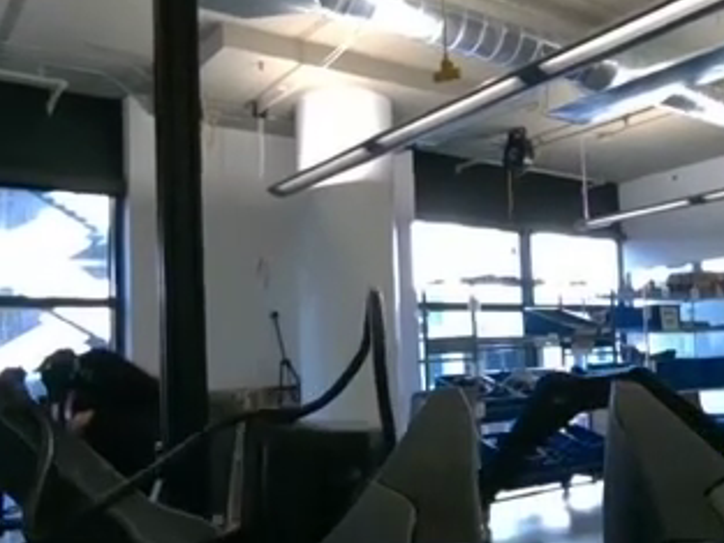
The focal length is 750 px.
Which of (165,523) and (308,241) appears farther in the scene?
(308,241)

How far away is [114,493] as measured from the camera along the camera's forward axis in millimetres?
449

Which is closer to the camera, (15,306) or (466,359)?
(15,306)

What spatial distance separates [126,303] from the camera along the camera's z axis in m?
4.732

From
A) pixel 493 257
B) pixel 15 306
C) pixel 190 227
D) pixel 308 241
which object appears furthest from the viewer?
pixel 493 257

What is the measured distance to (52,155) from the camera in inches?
189.14

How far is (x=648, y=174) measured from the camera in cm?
600.3

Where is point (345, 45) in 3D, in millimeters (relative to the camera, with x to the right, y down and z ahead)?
(-76, -1225, 4141)

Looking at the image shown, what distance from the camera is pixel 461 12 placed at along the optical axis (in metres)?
3.371

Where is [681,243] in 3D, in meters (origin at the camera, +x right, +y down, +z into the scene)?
(2.491, -0.220, 5.614)

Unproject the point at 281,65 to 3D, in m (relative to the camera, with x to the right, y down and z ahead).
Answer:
(-0.438, -1.145, 4.304)

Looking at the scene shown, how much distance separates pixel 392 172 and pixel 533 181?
144.3 cm

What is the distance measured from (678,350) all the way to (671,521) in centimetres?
569.5

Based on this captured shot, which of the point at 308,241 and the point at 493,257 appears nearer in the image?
the point at 308,241

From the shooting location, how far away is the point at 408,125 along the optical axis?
3719 mm

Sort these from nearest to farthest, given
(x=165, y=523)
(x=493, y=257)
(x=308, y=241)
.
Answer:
(x=165, y=523)
(x=308, y=241)
(x=493, y=257)

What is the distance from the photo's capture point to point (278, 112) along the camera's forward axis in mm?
4972

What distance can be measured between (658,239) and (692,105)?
1871mm

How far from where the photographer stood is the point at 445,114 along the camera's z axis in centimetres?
340.8

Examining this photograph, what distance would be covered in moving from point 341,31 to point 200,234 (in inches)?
138.30

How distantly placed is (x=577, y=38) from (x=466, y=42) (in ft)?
2.629

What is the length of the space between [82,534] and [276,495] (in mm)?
121

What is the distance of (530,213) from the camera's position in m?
5.760
